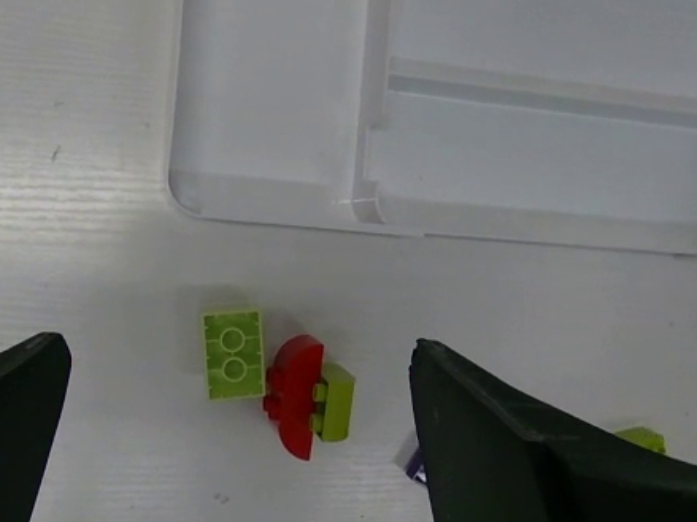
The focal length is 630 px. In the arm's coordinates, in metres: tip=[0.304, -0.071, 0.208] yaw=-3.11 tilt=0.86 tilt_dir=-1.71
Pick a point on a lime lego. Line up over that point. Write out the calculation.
Lime lego: at (231, 353)
Spot straight below the gripper: (178, 294)
Error right in the picture ≈ 0.026 m
Error up in the picture ≈ -0.030 m
Picture right, in the arm's axes = (cos(yaw), sin(yaw)) = (cos(-3.11), sin(-3.11)) = (-1.000, -0.032)
Picture up, in the arm's axes = (-sin(yaw), cos(yaw)) = (0.032, -1.000)
Move = error right × picture right + error up × picture up = 0.026 × (-1.000, -0.032) + (-0.030) × (0.032, -1.000) = (-0.027, 0.029) m
Goal = tip + move = (0.304, -0.071) + (-0.027, 0.029) = (0.277, -0.042) m
Length of the move = √((-0.027)² + 0.029²) = 0.040 m
Lined up before moving (within 0.02 m)? 0.040 ≥ 0.02, so no
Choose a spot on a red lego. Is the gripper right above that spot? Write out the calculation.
Red lego: at (294, 395)
Spot straight below the gripper: (178, 294)
Error right in the picture ≈ 0.057 m
Error up in the picture ≈ -0.051 m
Picture right, in the arm's axes = (cos(yaw), sin(yaw)) = (cos(-3.11), sin(-3.11)) = (-1.000, -0.032)
Picture up, in the arm's axes = (-sin(yaw), cos(yaw)) = (0.032, -1.000)
Move = error right × picture right + error up × picture up = 0.057 × (-1.000, -0.032) + (-0.051) × (0.032, -1.000) = (-0.059, 0.049) m
Goal = tip + move = (0.304, -0.071) + (-0.059, 0.049) = (0.245, -0.022) m
Length of the move = √((-0.059)² + 0.049²) = 0.077 m
Lined up (within 0.02 m)? 0.077 ≥ 0.02, so no
